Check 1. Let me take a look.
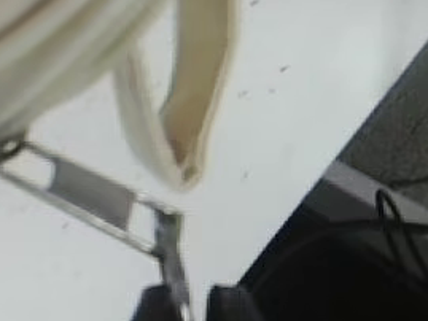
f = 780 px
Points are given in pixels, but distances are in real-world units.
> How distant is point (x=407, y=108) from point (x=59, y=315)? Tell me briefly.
Around 106 centimetres.
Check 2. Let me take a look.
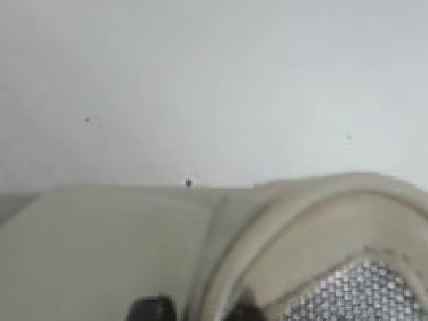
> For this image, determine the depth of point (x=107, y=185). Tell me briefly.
Depth: 27 centimetres.
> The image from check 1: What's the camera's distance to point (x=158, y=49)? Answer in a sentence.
It's roughly 25 centimetres from the lens.
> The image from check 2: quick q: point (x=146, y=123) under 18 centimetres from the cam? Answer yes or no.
no
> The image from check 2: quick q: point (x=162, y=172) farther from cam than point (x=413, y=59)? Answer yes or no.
no
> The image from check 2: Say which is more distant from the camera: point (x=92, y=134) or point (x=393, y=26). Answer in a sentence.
It would be point (x=393, y=26).
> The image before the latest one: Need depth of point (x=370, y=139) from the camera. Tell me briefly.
121 centimetres.
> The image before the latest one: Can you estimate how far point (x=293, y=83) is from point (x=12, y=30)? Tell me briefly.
About 18 centimetres.
